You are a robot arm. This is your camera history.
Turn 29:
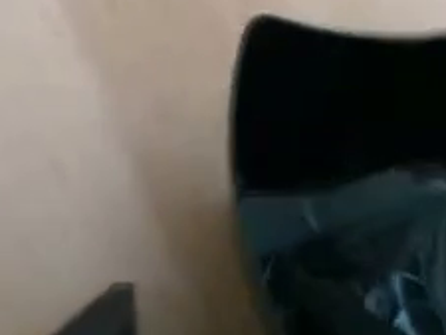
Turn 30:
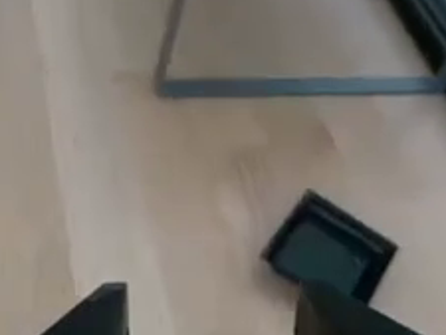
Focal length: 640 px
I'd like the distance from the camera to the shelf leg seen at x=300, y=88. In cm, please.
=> 47.0 centimeters
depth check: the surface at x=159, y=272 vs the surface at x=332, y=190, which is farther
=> the surface at x=332, y=190
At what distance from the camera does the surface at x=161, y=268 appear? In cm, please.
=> 34.9 centimeters
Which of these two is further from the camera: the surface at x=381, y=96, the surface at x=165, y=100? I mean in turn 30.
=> the surface at x=381, y=96
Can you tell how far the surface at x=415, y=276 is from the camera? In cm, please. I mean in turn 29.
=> 14.0 centimeters
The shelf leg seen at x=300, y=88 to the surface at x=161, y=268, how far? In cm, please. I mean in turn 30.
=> 18.6 centimeters
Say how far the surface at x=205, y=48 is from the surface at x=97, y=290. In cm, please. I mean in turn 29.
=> 5.8 centimeters
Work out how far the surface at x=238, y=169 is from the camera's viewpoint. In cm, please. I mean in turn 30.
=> 41.0 centimeters
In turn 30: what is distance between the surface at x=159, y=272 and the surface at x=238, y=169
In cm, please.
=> 9.5 centimeters
